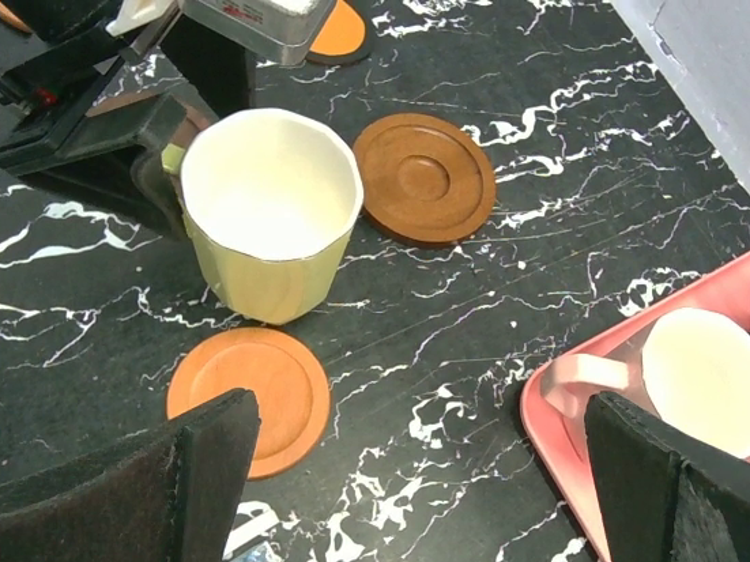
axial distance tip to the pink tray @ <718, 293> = 245mm
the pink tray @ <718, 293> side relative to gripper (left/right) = Right
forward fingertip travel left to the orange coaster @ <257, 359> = 131mm
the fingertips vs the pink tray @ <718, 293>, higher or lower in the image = Lower
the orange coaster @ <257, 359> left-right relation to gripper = Left
